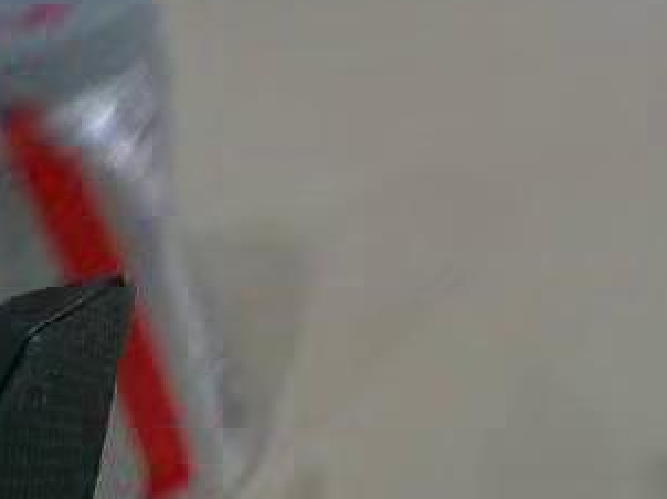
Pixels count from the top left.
(1) Tell me the distance from the camera to the spot at (160,168). Use cm. A rough figure will do.
Solution: About 16 centimetres.
(2) Checking: how far is the spot at (164,489) from my camera right now, in cm? A rough figure will do.
Solution: About 19 centimetres.
(3) What's the camera's distance to the spot at (82,235), in cm? A rough figure will do.
Solution: About 15 centimetres.
